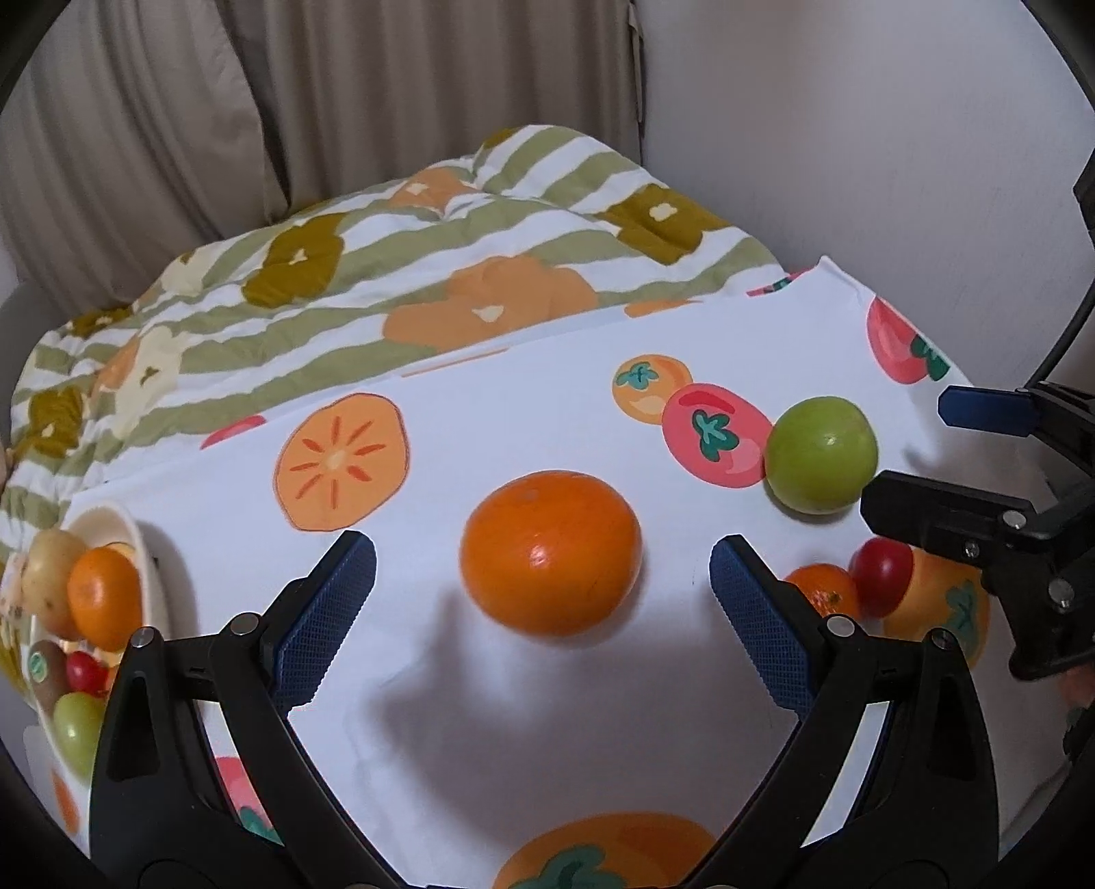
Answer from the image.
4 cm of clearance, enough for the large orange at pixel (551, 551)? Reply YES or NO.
NO
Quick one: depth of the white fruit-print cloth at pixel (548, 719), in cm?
Somewhere near 12.3 cm.
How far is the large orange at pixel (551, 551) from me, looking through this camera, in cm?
Its depth is about 11.9 cm.
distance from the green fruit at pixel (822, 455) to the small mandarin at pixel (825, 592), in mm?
It's about 53 mm.
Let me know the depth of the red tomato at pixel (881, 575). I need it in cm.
The red tomato at pixel (881, 575) sits about 12.0 cm away.
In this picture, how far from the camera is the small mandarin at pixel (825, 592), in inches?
Close to 4.5 in.
